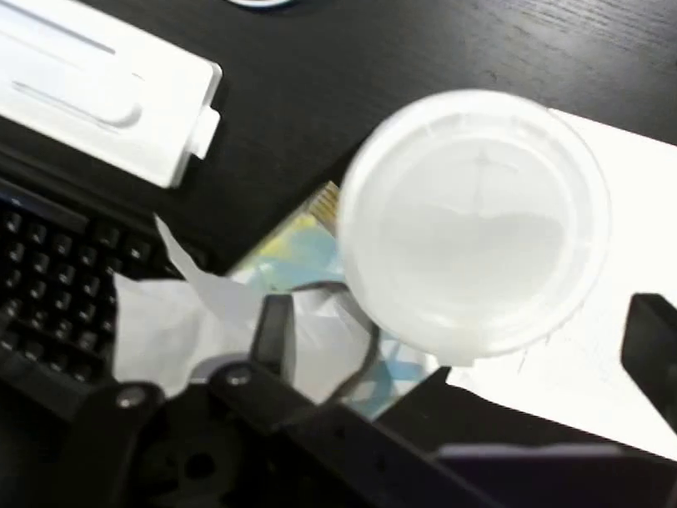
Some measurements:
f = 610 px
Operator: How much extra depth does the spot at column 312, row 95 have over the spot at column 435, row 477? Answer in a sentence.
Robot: Seen from the camera, the spot at column 312, row 95 lies further off than the spot at column 435, row 477 by about 35.3cm.
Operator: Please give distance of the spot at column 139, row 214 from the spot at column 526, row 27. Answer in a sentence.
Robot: The estimated distance from the spot at column 526, row 27 to the spot at column 139, row 214 is 30.3cm.
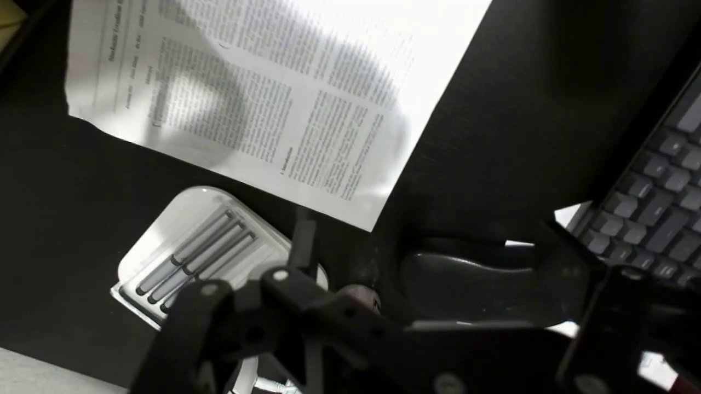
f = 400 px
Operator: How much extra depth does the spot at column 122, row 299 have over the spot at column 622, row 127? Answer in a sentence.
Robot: Seen from the camera, the spot at column 122, row 299 lies further off than the spot at column 622, row 127 by about 7.8cm.
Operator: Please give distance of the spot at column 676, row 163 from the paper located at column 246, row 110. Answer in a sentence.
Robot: The estimated distance from the paper located at column 246, row 110 to the spot at column 676, row 163 is 34.1cm.
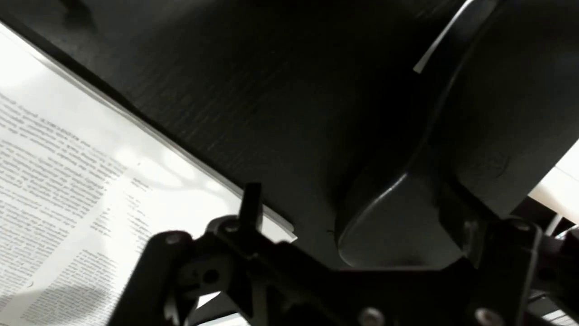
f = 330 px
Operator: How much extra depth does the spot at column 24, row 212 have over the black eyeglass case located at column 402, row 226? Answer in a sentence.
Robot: Seen from the camera, the spot at column 24, row 212 lies further off than the black eyeglass case located at column 402, row 226 by about 3.0cm.
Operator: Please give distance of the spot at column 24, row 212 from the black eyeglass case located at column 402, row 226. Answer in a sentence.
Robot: The estimated distance from the black eyeglass case located at column 402, row 226 to the spot at column 24, row 212 is 23.0cm.
